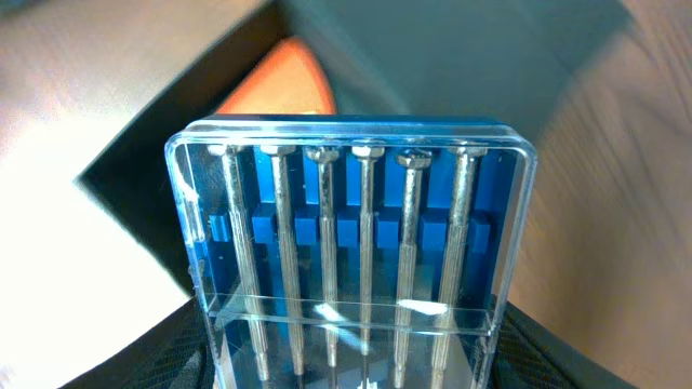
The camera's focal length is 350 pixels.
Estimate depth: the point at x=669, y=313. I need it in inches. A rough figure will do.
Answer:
Approx. 14 in.
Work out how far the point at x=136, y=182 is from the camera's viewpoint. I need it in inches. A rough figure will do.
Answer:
Approx. 10 in.
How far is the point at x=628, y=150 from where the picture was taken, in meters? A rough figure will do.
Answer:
Approx. 0.33 m.
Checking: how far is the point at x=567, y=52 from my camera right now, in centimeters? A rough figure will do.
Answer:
Approx. 31 cm.
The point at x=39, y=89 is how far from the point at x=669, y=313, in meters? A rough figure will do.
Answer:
Approx. 0.61 m.
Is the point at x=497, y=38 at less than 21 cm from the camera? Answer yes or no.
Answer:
No.
